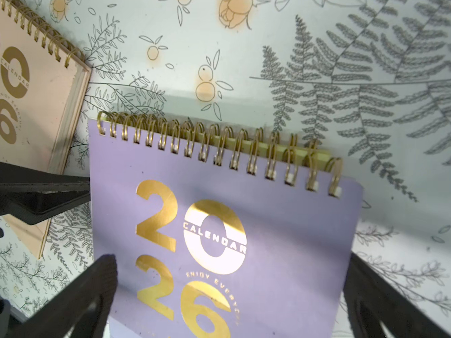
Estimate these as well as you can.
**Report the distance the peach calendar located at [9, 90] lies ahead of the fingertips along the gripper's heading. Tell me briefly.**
118 millimetres forward.

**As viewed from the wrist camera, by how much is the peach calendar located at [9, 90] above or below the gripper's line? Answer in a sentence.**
Jog 36 millimetres up.

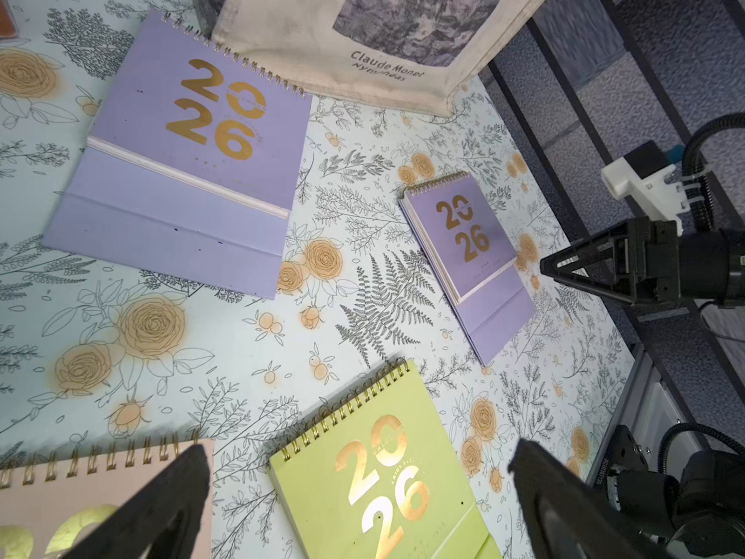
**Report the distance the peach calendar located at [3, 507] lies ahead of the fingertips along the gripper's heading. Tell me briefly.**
29 millimetres forward.

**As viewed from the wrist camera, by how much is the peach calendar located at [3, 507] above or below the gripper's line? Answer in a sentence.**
Jog 79 millimetres down.

